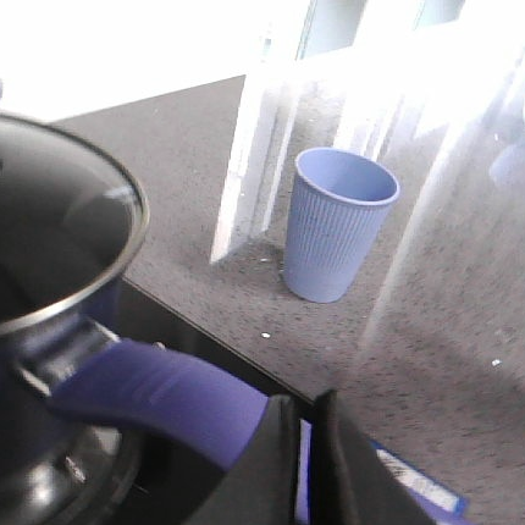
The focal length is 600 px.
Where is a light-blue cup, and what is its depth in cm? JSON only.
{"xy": [341, 243], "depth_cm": 45.9}
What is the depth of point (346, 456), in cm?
8.7
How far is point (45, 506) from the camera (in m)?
0.303
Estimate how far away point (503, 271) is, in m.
0.622
